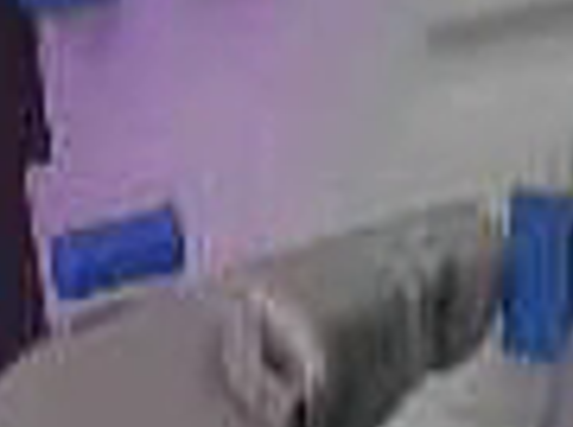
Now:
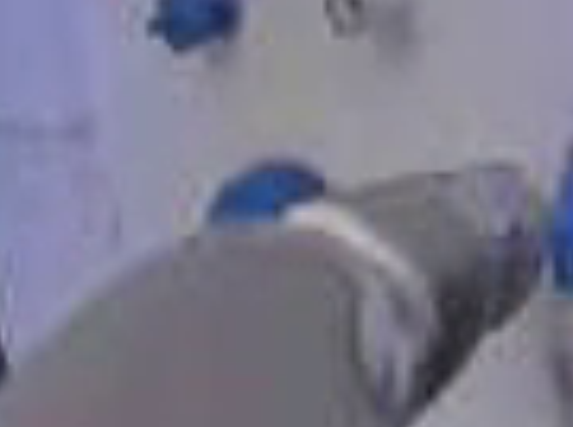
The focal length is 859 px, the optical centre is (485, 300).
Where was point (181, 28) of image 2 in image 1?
out of view
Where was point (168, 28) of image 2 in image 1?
out of view
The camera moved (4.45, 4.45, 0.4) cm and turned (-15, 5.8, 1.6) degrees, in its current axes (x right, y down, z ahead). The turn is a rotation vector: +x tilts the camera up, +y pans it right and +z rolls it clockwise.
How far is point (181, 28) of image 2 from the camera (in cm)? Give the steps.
Same point in image 1: out of view, so can't triangulate
Depth by eye ≈ 18.1 cm
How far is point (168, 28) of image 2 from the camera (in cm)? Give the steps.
Same point in image 1: out of view, so can't triangulate
Depth by eye ≈ 17.9 cm
